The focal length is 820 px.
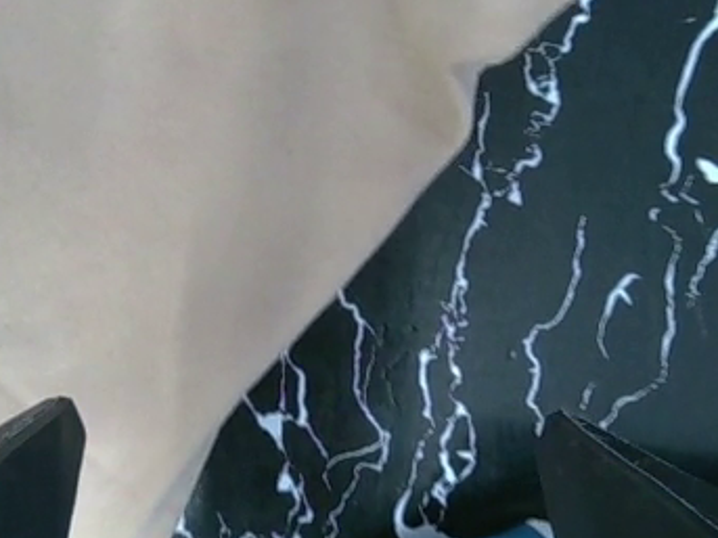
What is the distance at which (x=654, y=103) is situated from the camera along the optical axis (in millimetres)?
253

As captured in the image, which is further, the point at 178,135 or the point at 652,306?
the point at 652,306

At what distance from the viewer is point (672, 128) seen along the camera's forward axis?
0.26 m

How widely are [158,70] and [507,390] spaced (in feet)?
0.47

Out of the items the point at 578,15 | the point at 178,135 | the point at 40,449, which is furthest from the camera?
the point at 578,15

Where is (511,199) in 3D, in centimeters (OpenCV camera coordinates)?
(4.6, -2.0, 25.2)

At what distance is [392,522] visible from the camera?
26.6 centimetres

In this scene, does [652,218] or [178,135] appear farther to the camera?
[652,218]

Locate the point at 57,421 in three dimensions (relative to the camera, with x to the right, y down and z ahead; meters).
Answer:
(-0.051, 0.026, 0.135)

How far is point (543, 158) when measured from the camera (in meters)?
0.25

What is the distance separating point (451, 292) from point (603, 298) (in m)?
0.05

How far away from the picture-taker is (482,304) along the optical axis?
0.26 m

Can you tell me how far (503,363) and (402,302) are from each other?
39 mm

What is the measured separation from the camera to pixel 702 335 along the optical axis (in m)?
0.27

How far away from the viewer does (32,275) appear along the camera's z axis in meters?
0.20

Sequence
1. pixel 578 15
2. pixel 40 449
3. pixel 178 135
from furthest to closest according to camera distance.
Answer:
pixel 578 15 > pixel 178 135 > pixel 40 449

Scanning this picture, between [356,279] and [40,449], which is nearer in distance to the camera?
[40,449]

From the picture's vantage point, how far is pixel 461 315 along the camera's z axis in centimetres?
25.6

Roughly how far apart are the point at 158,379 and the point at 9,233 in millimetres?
52

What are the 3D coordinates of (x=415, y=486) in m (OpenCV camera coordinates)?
(0.018, 0.071, 0.264)

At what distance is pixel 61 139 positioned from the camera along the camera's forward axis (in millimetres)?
196

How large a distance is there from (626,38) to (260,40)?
0.366 ft

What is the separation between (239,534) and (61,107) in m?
0.14
